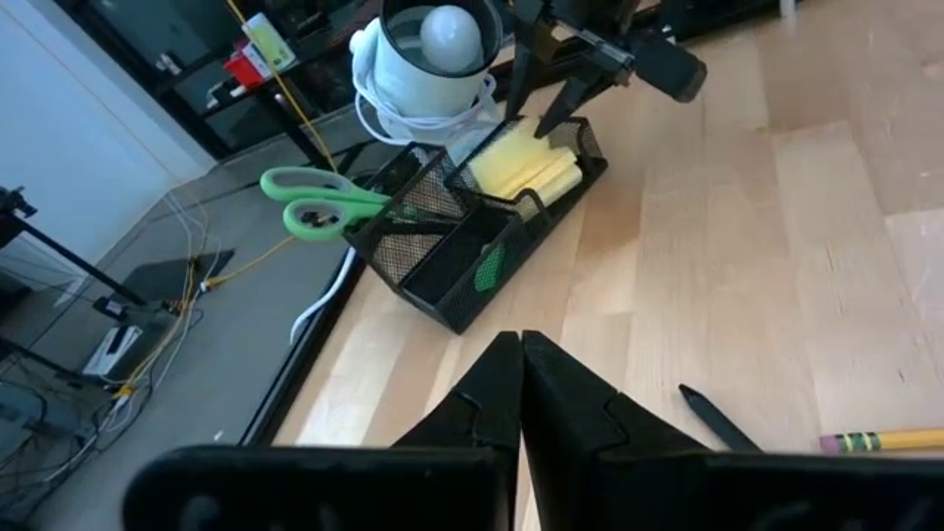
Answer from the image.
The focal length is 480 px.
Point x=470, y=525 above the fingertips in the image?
No.
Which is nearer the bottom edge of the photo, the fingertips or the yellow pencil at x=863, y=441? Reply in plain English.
The yellow pencil at x=863, y=441 is closer to the bottom edge than the fingertips.
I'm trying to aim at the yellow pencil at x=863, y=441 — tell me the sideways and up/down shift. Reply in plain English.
0.159 m to the right and 0.085 m down to line up with the yellow pencil at x=863, y=441.
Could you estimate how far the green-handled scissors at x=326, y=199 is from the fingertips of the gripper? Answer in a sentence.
The fingertips are 0.296 m from the green-handled scissors at x=326, y=199.
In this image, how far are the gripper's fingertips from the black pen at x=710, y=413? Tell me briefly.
Around 0.181 m, I'd say.
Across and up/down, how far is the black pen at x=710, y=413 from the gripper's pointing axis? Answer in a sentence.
The in-plane displacement from the gripper axis to the black pen at x=710, y=413 amounts to 0.109 m to the right and 0.097 m down.
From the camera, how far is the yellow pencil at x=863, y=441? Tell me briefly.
0.206 m.
